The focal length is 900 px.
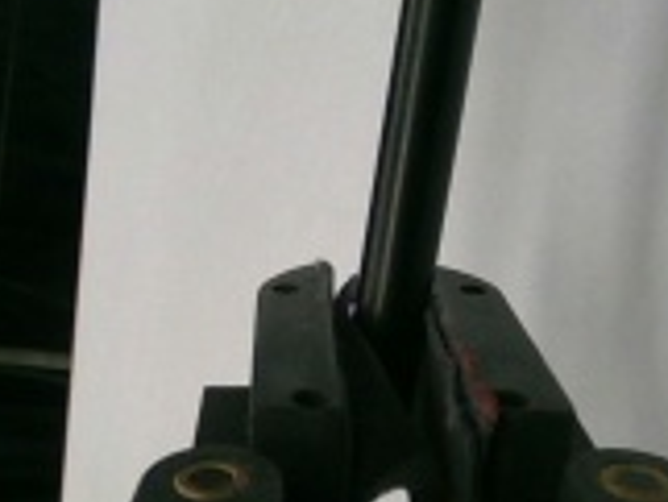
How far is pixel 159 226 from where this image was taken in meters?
0.331

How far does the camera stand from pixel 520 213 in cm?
14.9

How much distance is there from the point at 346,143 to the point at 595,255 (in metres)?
0.085

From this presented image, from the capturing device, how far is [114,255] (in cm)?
38.4

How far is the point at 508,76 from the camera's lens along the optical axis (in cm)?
15.7

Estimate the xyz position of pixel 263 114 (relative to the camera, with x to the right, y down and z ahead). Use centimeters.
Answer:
(-2.0, -3.8, 25.4)

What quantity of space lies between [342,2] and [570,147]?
0.094 metres

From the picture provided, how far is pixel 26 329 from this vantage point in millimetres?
1664

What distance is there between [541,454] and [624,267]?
0.196 feet

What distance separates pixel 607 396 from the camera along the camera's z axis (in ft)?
0.419

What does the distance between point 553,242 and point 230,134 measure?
0.152 meters

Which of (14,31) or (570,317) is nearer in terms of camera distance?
(570,317)

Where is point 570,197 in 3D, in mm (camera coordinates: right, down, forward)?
(36, -8, 140)

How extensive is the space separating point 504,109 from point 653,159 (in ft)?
0.119

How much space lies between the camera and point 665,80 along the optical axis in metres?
0.126

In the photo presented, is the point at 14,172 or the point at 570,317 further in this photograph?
the point at 14,172

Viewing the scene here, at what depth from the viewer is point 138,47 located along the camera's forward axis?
38.6 cm

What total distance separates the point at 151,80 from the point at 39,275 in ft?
4.682

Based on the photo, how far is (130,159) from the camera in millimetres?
378

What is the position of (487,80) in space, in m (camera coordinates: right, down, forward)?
(0.027, -0.030, 0.163)
